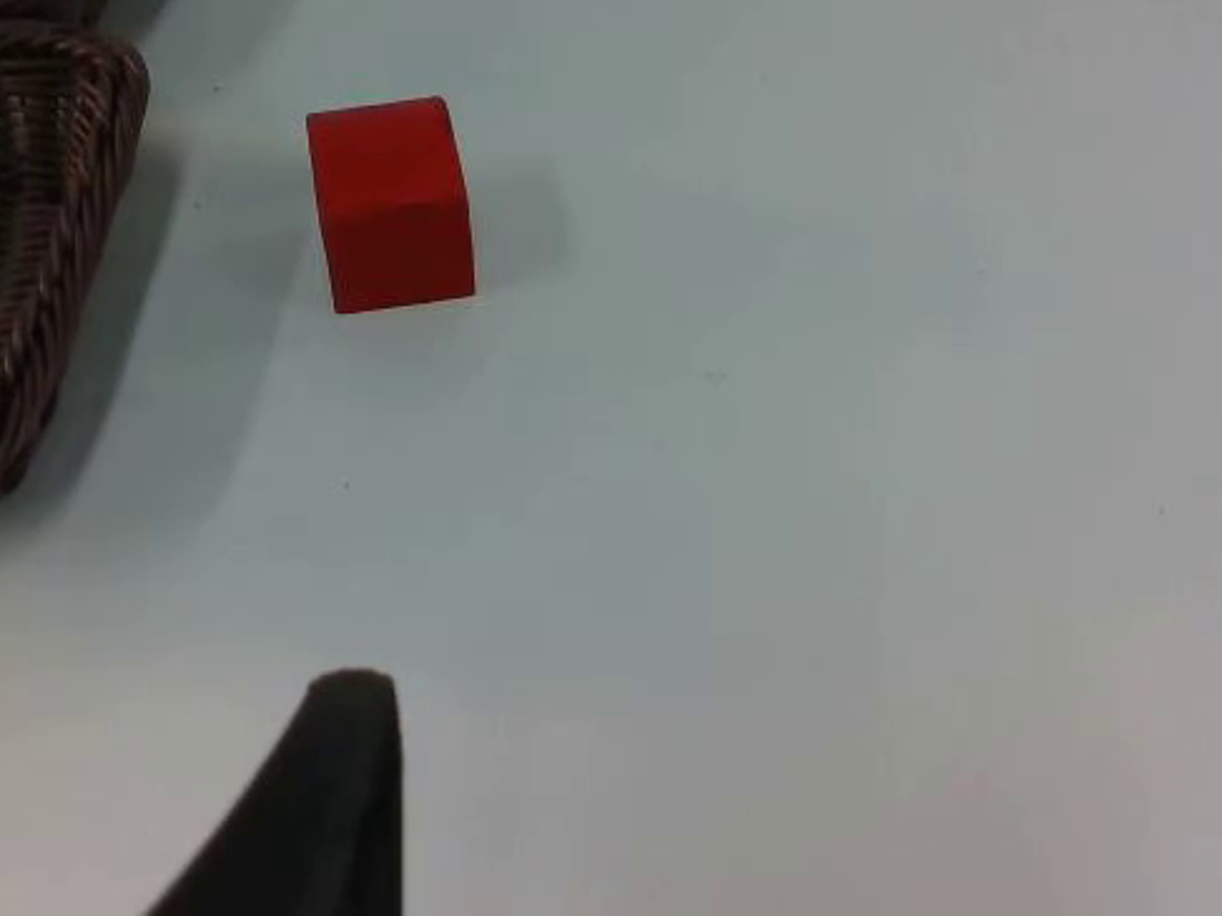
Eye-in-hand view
Determine the physical width of the solid red cube at <387, 176>.
a. 46 millimetres
b. 82 millimetres
a.

What distance is the solid red cube at <387, 176> from the camera at?
a. 308 millimetres
b. 483 millimetres
c. 197 millimetres
b.

What size is the solid red cube at <387, 176> along its longest edge?
a. 15 millimetres
b. 65 millimetres
c. 40 millimetres
d. 24 millimetres
b.

